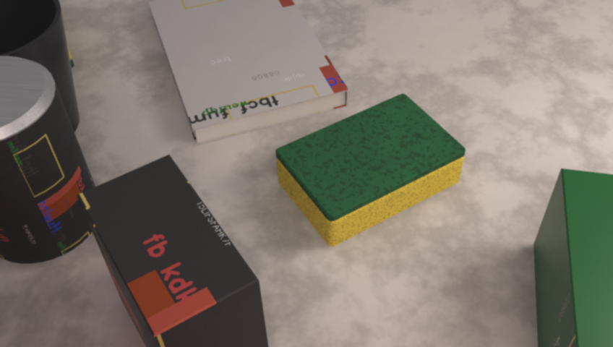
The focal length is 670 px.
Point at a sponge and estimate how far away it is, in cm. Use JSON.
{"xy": [368, 168], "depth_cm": 42.1}
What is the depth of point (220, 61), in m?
0.53
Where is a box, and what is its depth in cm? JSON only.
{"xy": [173, 262], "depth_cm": 29.7}
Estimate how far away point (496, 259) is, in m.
0.41
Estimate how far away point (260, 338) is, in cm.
32.3
